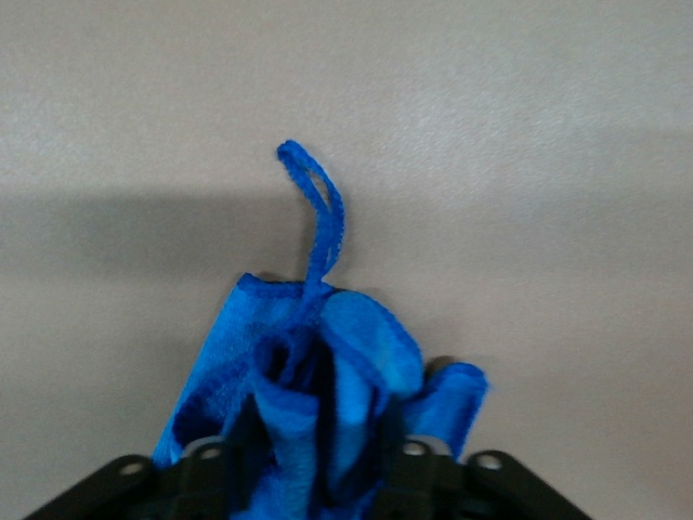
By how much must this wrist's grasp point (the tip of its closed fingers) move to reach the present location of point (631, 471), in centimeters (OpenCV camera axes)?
(12.4, 2.4, 0.2)

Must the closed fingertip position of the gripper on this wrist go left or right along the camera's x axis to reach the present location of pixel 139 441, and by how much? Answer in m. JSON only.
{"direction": "left", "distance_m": 0.067}

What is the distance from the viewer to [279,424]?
11.5cm

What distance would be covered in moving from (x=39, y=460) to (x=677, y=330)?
0.793 feet

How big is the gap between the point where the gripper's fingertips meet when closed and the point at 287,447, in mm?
48

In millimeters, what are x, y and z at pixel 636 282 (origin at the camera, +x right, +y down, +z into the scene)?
(104, 7, 151)

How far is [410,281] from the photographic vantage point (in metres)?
0.147

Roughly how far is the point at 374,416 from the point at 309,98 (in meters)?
0.102

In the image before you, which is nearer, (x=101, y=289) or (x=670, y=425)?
(x=101, y=289)

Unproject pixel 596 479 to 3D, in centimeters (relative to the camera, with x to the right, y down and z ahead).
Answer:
(9.9, 8.7, 16.6)

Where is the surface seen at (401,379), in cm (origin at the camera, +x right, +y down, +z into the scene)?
(1.7, 3.8, 13.5)

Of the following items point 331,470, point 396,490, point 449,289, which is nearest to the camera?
point 396,490

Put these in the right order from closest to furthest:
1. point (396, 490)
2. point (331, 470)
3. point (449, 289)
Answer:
point (396, 490)
point (331, 470)
point (449, 289)

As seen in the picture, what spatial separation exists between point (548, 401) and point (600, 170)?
0.284 ft

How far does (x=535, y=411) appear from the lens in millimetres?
159

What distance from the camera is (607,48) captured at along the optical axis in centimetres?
13.5

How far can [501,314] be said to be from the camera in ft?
0.495

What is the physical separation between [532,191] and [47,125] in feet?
0.525

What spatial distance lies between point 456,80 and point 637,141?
0.066m

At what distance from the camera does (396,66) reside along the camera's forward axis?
0.133m

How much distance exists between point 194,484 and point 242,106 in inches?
4.25

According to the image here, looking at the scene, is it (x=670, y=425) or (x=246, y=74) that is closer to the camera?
(x=246, y=74)

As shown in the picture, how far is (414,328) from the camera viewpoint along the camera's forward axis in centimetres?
15.0

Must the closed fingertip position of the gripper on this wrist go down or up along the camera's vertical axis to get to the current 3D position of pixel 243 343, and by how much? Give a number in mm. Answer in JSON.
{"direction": "up", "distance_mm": 33}

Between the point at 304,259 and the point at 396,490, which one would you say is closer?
the point at 396,490

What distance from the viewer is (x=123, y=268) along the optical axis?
0.141 metres

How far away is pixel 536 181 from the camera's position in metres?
0.142
